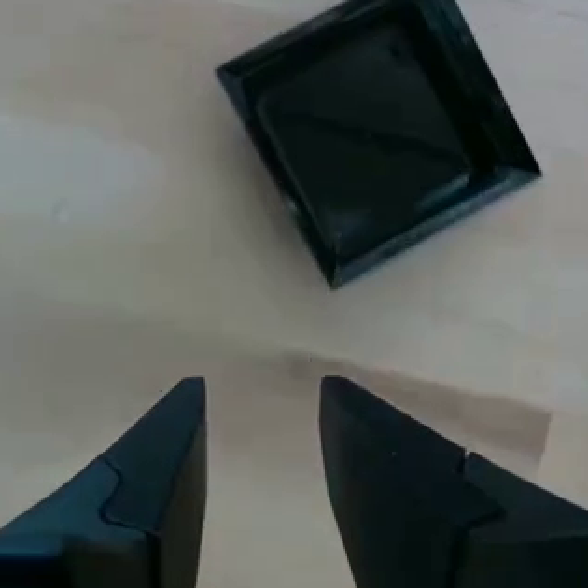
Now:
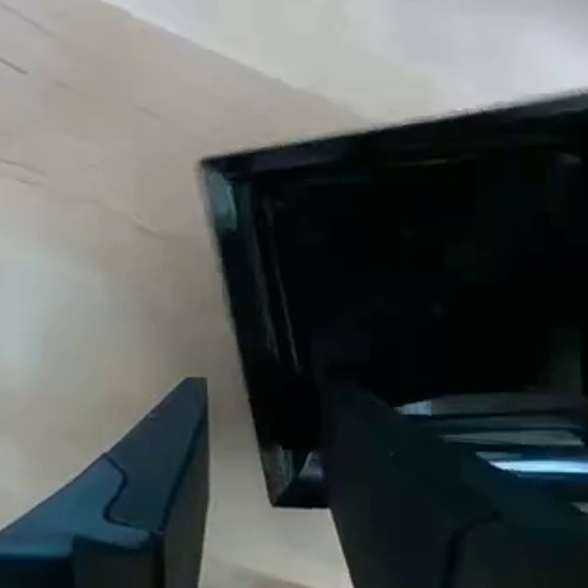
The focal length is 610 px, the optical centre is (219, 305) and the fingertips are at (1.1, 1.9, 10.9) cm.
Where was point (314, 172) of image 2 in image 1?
[280, 73]
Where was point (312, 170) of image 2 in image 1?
[278, 71]
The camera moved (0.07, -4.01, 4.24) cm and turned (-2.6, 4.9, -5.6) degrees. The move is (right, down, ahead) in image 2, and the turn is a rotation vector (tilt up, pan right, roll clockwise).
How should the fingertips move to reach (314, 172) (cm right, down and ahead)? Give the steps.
Same point in image 1: (280, 73)
Lens distortion: small
Corrected for the turn = (280, 73) rotated by (2.6, -4.9, 5.6) degrees = (252, 47)
Shift in y = 47 − 172 = -125 px
Pixels from centre = 47 − 305 = -258 px
Depth = (focal length × move down − pixels from centre × move ahead) ÷ shift = (610 × (-4.01) − (-258) × 4.24) ÷ (-125) = (-2446.1 − (-1093.92)) ÷ (-125) = -1352.18 ÷ (-125) = 10.8 cm
Right of the camera = (x − centre x) × depth ÷ focal length = (314 − 219) × 10.8 ÷ 610 = 1.7 cm
Down from the camera = (y − centre y) × depth ÷ focal length = (172 − 305) × 10.8 ÷ 610 = -2.4 cm
Offset = (right, down, depth) − fingertips = (1.7, -2.4, 10.8) − (1.1, 1.9, 10.9) = (0.6, -4.3, -0.1) cm
Between the fingers? no
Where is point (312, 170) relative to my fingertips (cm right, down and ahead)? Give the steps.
Same point in image 1: (278, 71)
Lens distortion: small
Corrected for the turn = (278, 71) rotated by (2.6, -4.9, 5.6) degrees = (250, 45)
Shift in y = 45 − 170 = -125 px
Pixels from centre = 45 − 305 = -260 px
Depth = (focal length × move down − pixels from centre × move ahead) ÷ shift = (610 × (-4.01) − (-260) × 4.24) ÷ (-125) = (-2446.1 − (-1102.4)) ÷ (-125) = -1343.7 ÷ (-125) = 10.7 cm
Right of the camera = (x − centre x) × depth ÷ focal length = (312 − 219) × 10.7 ÷ 610 = 1.6 cm
Down from the camera = (y − centre y) × depth ÷ focal length = (170 − 305) × 10.7 ÷ 610 = -2.4 cm
Offset = (right, down, depth) − fingertips = (1.6, -2.4, 10.7) − (1.1, 1.9, 10.9) = (0.5, -4.3, -0.2) cm
Between the fingers? no
